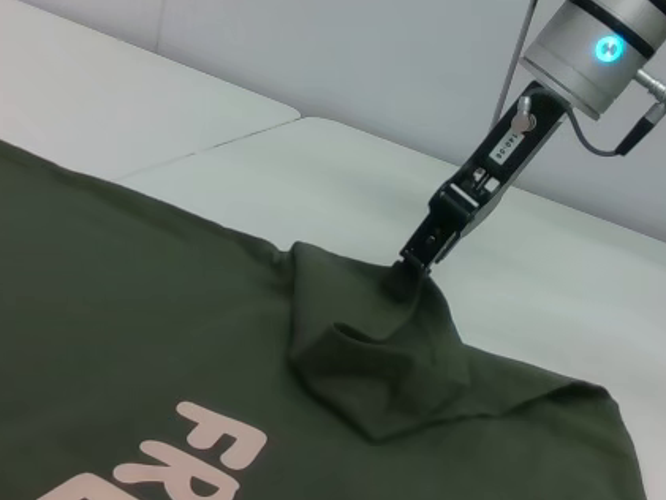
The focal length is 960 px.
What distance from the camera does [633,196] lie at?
856 mm

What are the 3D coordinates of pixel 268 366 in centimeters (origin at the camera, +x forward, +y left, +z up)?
(50.3, 3.4, -6.1)

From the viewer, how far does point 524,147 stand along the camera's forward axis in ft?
1.725

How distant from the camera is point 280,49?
95.6 cm

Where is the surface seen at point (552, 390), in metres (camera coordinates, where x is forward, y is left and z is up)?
(0.532, -0.120, -0.076)

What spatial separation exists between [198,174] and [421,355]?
276mm

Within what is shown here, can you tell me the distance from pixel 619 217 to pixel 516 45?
0.586 ft

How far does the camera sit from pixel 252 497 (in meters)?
0.409

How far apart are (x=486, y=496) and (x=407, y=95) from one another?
0.535 m

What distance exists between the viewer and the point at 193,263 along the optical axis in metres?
0.584

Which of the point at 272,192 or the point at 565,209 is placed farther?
the point at 565,209

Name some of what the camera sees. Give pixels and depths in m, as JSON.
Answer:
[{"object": "shirt", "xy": [52, 345], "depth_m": 0.473}]

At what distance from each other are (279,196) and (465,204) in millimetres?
221

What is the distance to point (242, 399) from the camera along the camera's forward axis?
0.470 metres

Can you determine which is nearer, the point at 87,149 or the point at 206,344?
the point at 206,344

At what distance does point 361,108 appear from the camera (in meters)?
0.939

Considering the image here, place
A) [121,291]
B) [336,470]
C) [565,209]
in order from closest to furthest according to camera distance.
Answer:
[336,470] → [121,291] → [565,209]

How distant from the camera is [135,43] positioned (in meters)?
1.023
